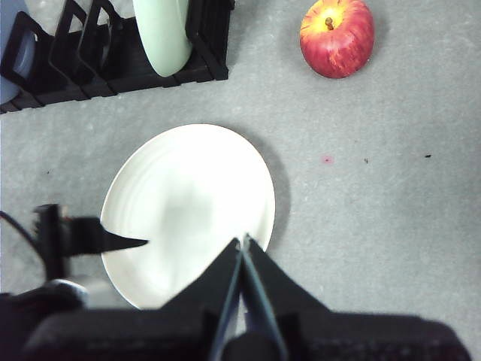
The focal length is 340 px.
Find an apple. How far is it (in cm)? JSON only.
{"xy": [337, 36], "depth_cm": 31.2}
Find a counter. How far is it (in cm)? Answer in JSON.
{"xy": [376, 226], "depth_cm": 30.8}
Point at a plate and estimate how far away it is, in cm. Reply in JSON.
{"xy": [189, 204], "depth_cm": 38.0}
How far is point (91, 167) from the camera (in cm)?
44.8
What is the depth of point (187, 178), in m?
0.392
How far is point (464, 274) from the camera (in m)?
0.274
